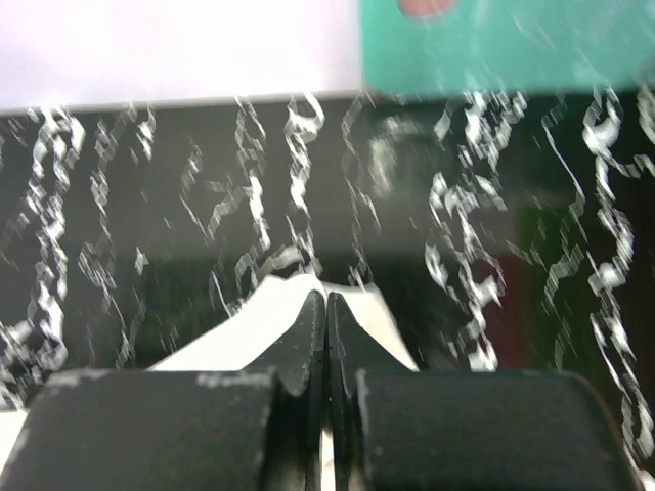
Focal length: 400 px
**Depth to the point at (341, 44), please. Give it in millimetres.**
262 millimetres

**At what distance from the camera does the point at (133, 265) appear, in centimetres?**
31.2 centimetres

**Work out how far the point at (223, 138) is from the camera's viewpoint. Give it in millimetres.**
320 millimetres

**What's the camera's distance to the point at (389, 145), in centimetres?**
30.4 centimetres

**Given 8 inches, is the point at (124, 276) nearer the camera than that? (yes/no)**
no

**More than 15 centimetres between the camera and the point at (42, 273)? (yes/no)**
yes

